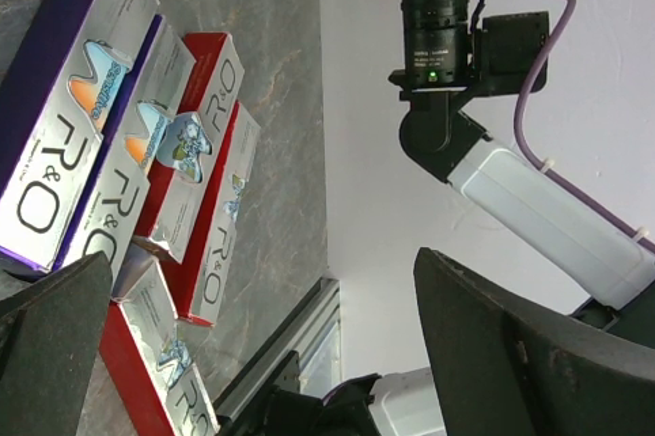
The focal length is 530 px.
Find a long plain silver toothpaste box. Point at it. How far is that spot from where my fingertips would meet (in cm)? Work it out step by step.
Where the fingertips would meet: pixel (261, 262), depth ≈ 14.9 cm
Long plain silver toothpaste box: pixel (7, 207), depth ≈ 25.2 cm
Ahead = object depth − fingertip depth = 25.2 − 14.9 = 10.3 cm
Right of the fingertips ≈ -12.2 cm
Down from the fingertips ≈ -1.3 cm
Distance = √(ahead² + right² + down²) = √(10.3² + (-12.2)² + (-1.3)²) = 16.0 cm
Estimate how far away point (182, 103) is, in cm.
40.2
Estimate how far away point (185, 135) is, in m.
0.389
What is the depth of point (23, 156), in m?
0.258
